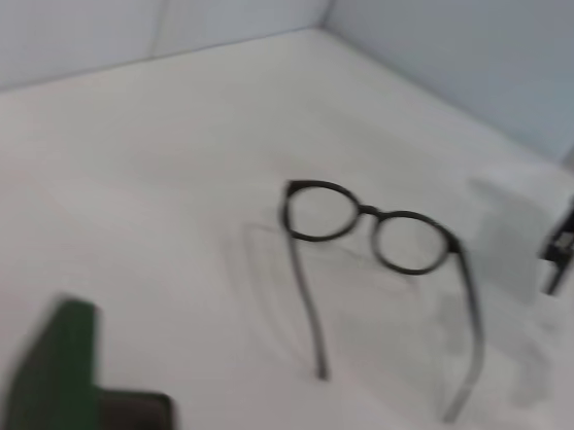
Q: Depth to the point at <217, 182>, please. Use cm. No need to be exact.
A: 51
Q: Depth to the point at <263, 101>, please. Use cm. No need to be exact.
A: 66
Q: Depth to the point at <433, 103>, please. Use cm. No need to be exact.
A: 85
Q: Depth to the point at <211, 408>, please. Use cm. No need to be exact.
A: 34
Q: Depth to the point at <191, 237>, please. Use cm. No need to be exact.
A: 44
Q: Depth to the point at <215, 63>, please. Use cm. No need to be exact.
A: 68
